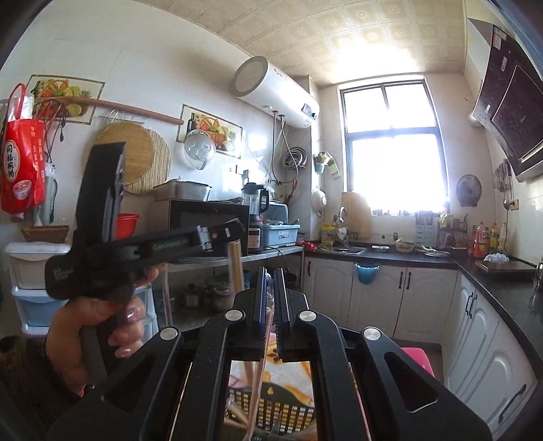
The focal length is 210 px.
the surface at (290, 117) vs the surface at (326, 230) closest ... surface at (290, 117)
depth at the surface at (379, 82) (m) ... 1.83
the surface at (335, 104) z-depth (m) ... 2.12
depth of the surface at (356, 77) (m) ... 1.89
